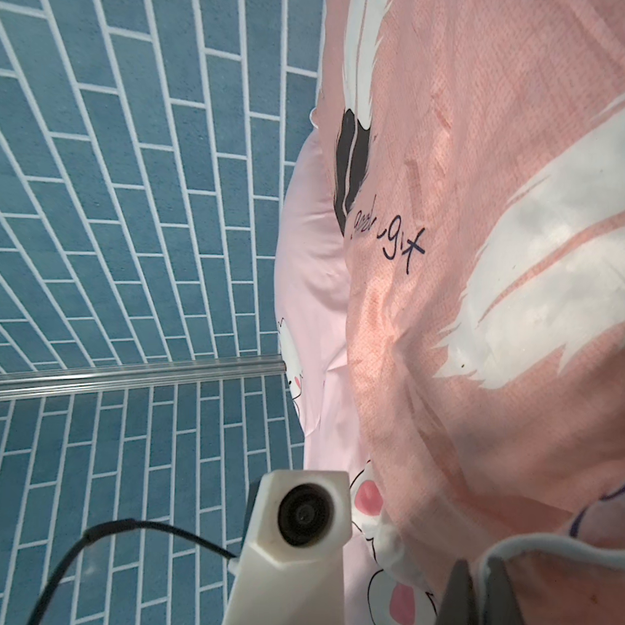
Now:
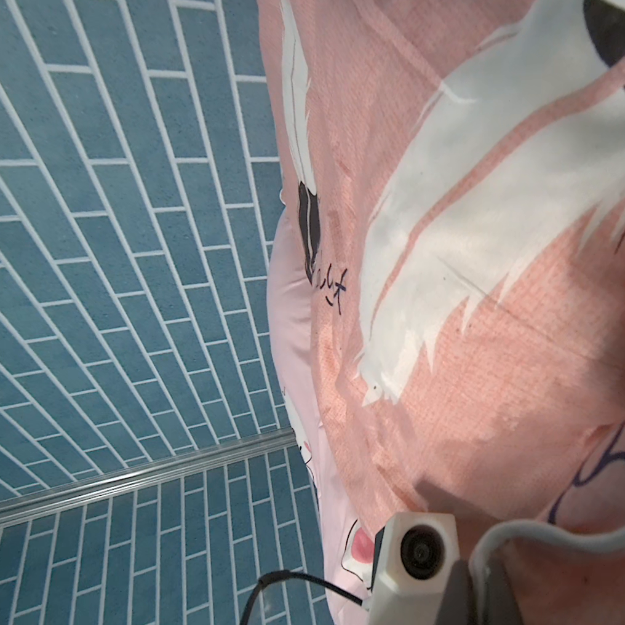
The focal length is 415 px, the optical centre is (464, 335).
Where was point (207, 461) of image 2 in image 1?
[180, 374]
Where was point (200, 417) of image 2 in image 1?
[180, 329]
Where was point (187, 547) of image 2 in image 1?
[151, 459]
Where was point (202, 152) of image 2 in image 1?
[235, 48]
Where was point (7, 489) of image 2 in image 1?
out of view
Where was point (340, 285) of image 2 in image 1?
[414, 244]
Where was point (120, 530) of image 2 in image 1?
[80, 430]
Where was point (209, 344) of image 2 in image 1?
[203, 257]
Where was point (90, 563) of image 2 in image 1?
[44, 458]
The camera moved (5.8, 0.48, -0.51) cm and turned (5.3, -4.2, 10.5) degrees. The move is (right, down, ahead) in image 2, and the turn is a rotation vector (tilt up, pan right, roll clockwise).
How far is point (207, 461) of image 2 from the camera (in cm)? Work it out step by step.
Same point in image 1: (180, 374)
Lens distortion: small, but non-square pixels can throw off triangulation
Estimated depth ≈ 92.2 cm
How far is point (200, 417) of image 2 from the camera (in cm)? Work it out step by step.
Same point in image 1: (180, 329)
Lens distortion: small
Corrected for the turn = (180, 329) rotated by (-5.3, 4.2, -10.5) degrees = (227, 414)
Shift in x = 227 - 200 = 27 px
Pixels from centre = 227 - 464 = -237 px
Depth = (focal length * move right - pixels from centre * move ahead) / shift = (415 * 5.8 - (-237) * (-0.51)) / 27 = (2407 - 120.87) / 27 = 2286.13 / 27 = 84.7 cm
